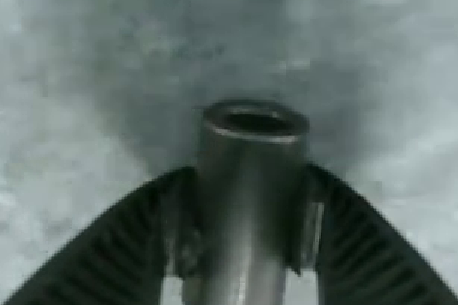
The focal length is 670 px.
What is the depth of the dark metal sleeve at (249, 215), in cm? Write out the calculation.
Physical size ≈ 1.6 cm
Opposite edges: (196, 209), (293, 220)
Size in the image = sqrt((293 - 196)^2 + (220 - 209)^2) = 98 px
Distance from the camera = focal length * physical size / size in the image = 670 * 1.6 / 98 = 10.9 cm
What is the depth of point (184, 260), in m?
0.108
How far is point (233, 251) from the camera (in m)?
0.111
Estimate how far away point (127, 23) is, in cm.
11.8
